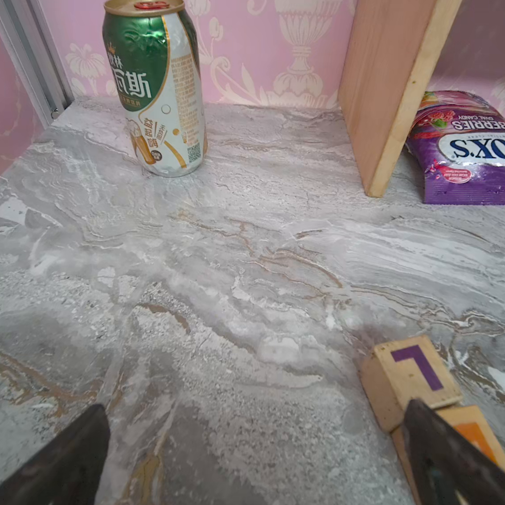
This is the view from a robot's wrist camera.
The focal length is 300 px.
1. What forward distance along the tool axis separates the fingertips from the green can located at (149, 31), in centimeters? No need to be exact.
~17 cm
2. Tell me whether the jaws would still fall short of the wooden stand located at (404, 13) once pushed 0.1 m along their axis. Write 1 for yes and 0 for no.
1
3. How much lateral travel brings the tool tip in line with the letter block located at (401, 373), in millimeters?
Right 65 mm
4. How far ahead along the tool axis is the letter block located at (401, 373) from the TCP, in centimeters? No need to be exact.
~3 cm
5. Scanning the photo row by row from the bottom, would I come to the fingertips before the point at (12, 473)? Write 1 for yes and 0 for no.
0
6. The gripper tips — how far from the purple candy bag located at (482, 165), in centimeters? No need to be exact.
~28 cm
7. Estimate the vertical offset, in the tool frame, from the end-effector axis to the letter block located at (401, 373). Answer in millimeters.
Down 22 mm
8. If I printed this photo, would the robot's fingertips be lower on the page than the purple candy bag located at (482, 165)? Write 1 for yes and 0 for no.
1
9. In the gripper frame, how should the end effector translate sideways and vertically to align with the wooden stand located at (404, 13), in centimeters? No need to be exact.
Right 10 cm / up 13 cm
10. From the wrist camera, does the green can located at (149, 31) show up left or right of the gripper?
Left
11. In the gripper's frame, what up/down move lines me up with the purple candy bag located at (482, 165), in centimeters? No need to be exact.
Up 3 cm
